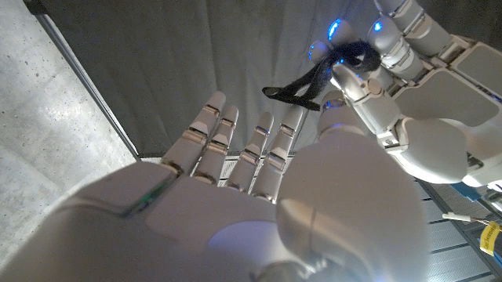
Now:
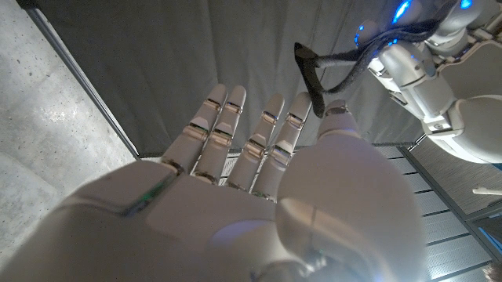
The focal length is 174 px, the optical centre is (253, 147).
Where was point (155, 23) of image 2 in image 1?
[157, 30]
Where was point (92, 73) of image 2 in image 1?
[95, 75]
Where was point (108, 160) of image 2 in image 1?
[108, 159]
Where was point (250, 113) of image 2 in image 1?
[248, 118]
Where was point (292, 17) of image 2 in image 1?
[289, 27]
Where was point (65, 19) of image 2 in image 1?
[72, 25]
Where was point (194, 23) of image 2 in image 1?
[194, 31]
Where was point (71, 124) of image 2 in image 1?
[74, 123]
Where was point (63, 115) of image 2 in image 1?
[66, 114]
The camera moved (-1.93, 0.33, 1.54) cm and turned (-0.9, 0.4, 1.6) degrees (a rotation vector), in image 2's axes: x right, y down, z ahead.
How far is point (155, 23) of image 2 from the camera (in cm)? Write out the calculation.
In image 1: (157, 30)
Lens distortion: small, but non-square pixels can throw off triangulation
Depth by eye ≈ 44.8 cm
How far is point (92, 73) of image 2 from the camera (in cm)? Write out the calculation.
In image 1: (95, 75)
Lens distortion: small, but non-square pixels can throw off triangulation
Depth by eye ≈ 51.5 cm
